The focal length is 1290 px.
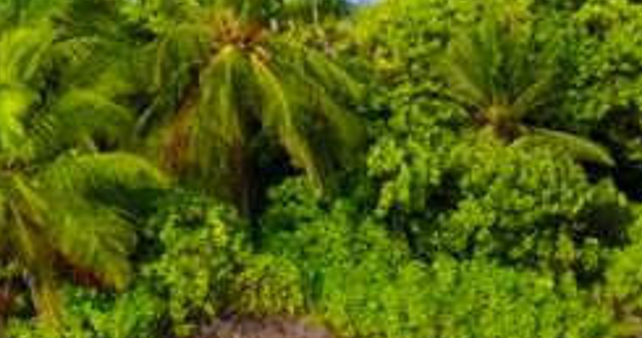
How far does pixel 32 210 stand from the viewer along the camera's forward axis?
14967 mm

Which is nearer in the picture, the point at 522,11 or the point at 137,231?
the point at 137,231

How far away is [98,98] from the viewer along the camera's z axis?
15530 millimetres

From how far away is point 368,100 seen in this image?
2059 cm

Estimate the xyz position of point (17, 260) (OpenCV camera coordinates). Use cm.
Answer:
(-370, 112, 1549)

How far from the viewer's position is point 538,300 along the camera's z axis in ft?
57.5

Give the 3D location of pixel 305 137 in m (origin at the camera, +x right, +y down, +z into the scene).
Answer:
(-0.23, -0.44, 18.41)

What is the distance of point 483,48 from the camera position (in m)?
23.0

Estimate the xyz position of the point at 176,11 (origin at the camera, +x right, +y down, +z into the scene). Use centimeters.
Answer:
(-218, -238, 1953)

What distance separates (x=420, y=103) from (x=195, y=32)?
581 cm

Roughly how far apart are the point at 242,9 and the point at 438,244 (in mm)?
4430

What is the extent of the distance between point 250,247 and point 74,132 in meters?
2.96

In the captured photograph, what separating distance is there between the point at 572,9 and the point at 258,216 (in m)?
11.2

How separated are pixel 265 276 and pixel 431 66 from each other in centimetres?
857

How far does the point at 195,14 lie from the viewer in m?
19.0

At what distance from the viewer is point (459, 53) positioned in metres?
23.1

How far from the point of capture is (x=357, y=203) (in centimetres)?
1889

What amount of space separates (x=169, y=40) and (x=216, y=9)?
931mm

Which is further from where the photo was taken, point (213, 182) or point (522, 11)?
point (522, 11)

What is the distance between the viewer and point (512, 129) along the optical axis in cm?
2334

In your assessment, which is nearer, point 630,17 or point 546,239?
point 546,239
